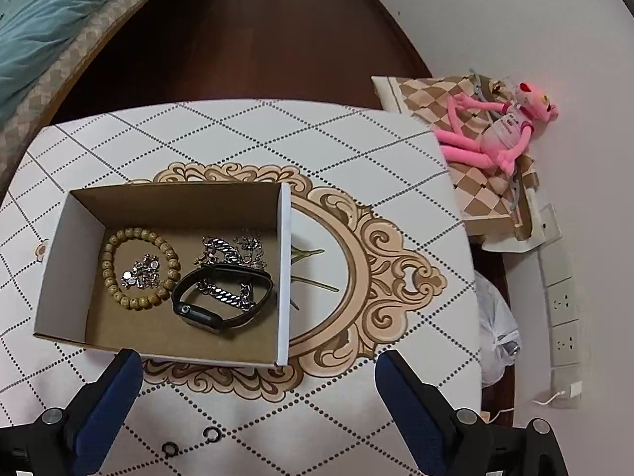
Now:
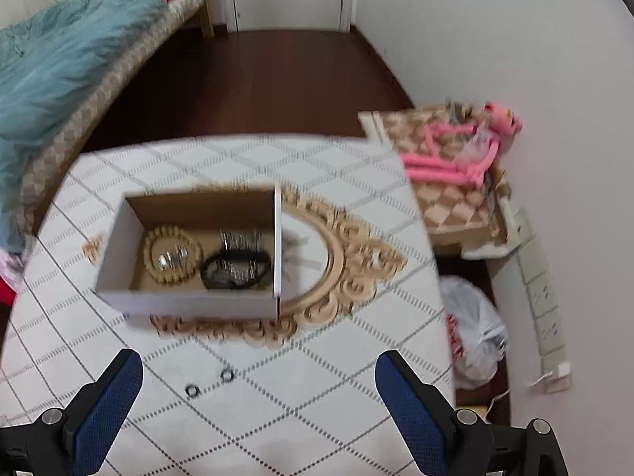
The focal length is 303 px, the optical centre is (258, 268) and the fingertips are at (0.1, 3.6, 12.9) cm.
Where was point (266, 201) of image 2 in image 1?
[269, 199]
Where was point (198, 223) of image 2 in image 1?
[175, 222]
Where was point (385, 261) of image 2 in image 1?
[420, 282]
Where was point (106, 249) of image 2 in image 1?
[46, 274]
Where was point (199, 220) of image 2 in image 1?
[176, 218]
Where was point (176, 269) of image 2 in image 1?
[144, 290]
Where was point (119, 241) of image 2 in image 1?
[62, 259]
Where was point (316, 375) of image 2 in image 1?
[325, 436]
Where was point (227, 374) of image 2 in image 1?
[212, 433]
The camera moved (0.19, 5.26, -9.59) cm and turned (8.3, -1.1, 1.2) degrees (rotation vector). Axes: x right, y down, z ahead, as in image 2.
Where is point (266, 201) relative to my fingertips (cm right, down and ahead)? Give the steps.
Same point in image 1: (269, 199)
Lens distortion: small
With the camera's turn undone = (269, 199) rotated by (-8.3, 1.1, -1.2) degrees = (274, 244)
Disparity in y = 244 - 201 = 43 px
Pixels from centre = 244 - 268 = -24 px
Depth = (focal length * move down - pixels from centre * move ahead) / disparity = (303 * 5.26 - (-24) * (-9.59)) / 43 = (1593.78 - 230.16) / 43 = 1363.62 / 43 = 31.7 cm
Right of the camera = (x - centre x) * depth / focal length = (266 - 258) * 31.7 / 303 = 0.8 cm
Down from the camera = (y - centre y) * depth / focal length = (201 - 268) * 31.7 / 303 = -7.0 cm
Offset = (right, down, depth) - fingertips = (0.8, -7.0, 31.7) - (0.1, 3.6, 12.9) = (0.7, -10.6, 18.8) cm
If I closed now, would that point be between the fingertips? no
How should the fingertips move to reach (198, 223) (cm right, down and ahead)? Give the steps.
Same point in image 1: (175, 222)
Lens distortion: small
With the camera's turn undone = (175, 222) rotated by (-8.3, 1.1, -1.2) degrees = (182, 268)
Disparity in y = 268 - 223 = 45 px
Pixels from centre = 268 - 268 = 0 px
Depth = (focal length * move down - pixels from centre * move ahead) / disparity = (303 * 5.26 - 0 * (-9.59)) / 45 = (1593.78 - 0) / 45 = 1593.78 / 45 = 35.4 cm
Right of the camera = (x - centre x) * depth / focal length = (198 - 258) * 35.4 / 303 = -7.0 cm
Down from the camera = (y - centre y) * depth / focal length = (223 - 268) * 35.4 / 303 = -5.3 cm
Offset = (right, down, depth) - fingertips = (-7.0, -5.3, 35.4) - (0.1, 3.6, 12.9) = (-7.1, -8.9, 22.5) cm
If I closed now, would that point be between the fingertips? no
